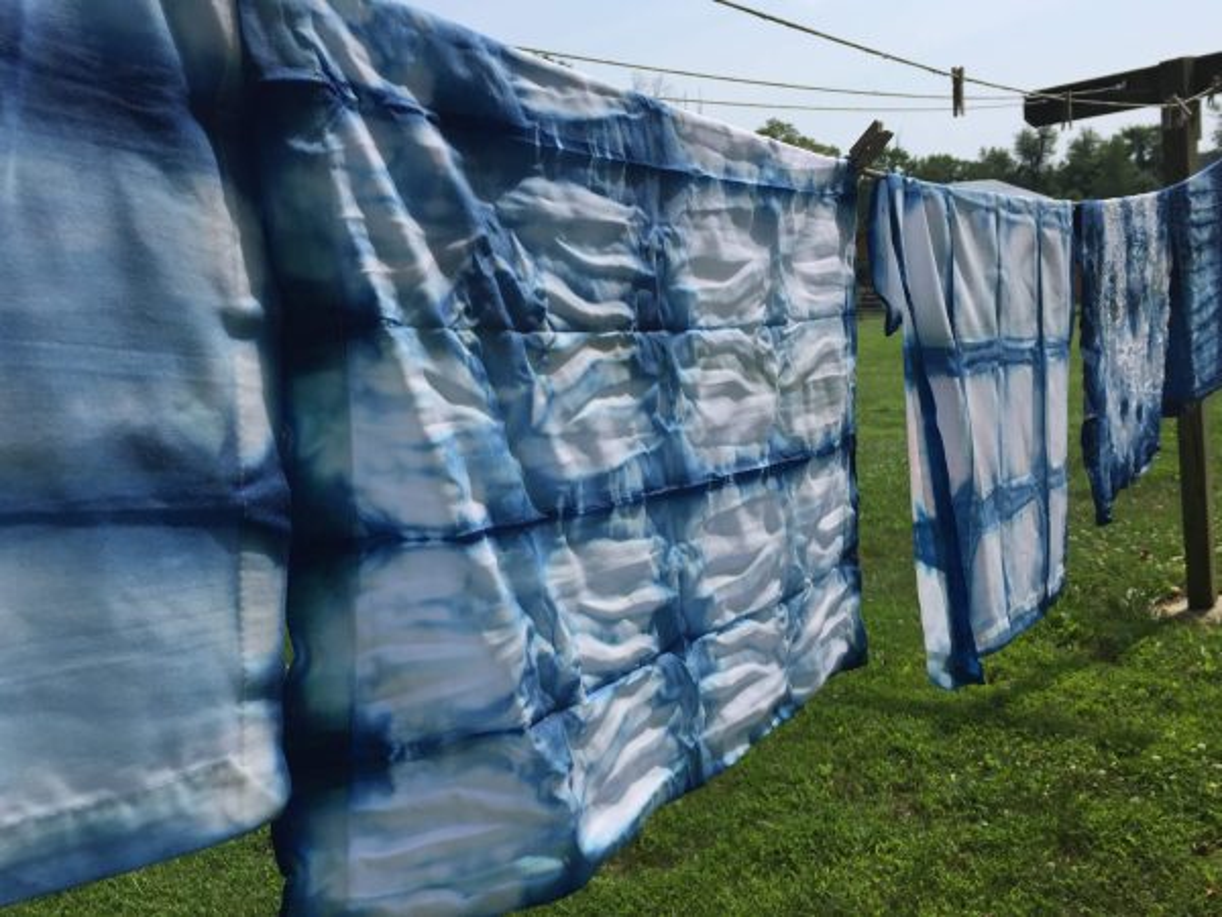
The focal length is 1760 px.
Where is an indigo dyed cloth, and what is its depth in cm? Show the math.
Position in the image: (980, 404)
Edges: (968, 192), (980, 677)
Size in the image = √((980 - 968)² + (677 - 192)²) = 485 px
Real size ≈ 113.5 cm
Depth = focal length × real size / size in the image = 1760 × 113.5 / 485 = 411.9 cm
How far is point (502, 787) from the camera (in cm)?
294.7
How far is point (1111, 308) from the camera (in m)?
4.814
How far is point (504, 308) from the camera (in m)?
3.004
